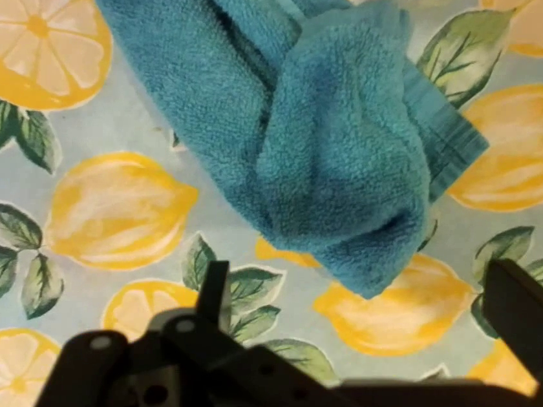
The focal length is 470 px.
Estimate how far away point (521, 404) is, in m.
0.090
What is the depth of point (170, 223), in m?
0.266
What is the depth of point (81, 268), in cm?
27.5
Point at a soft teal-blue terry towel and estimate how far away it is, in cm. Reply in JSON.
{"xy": [330, 141], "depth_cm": 21.3}
